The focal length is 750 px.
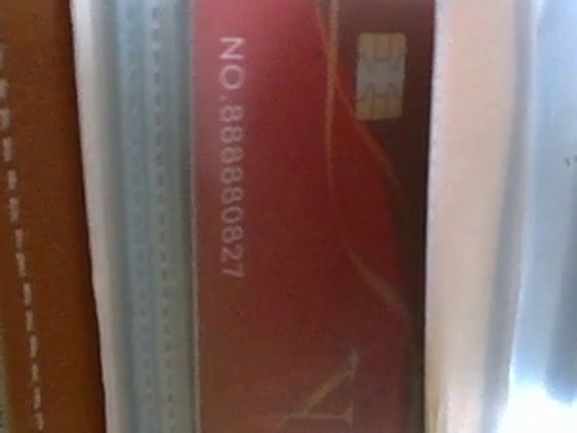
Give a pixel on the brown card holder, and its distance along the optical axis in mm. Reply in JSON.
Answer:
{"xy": [14, 245], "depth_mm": 81}

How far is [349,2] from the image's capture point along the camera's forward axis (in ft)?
0.30

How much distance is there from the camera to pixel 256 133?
3.47 inches

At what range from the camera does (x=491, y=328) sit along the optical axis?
12.4 cm

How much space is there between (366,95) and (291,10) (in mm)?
16

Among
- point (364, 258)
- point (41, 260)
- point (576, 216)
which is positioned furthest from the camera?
point (576, 216)

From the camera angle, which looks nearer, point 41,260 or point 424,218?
point 41,260

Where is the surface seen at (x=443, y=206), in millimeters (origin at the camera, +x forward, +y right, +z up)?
(106, 22, 1)

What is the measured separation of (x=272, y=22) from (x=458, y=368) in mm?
63

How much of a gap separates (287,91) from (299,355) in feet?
0.12

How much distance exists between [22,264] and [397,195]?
0.05 meters

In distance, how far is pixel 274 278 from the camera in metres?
0.10

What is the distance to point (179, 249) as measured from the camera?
8.8 centimetres

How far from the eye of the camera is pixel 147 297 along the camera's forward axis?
0.290 ft

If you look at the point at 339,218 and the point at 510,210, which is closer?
the point at 339,218

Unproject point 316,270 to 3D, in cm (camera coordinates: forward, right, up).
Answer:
(9.9, 0.4, -0.7)

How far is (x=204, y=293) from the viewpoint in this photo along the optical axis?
0.09 m

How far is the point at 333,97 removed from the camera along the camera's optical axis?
9.3 centimetres

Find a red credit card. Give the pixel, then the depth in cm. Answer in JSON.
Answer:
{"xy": [281, 245], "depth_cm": 9.5}
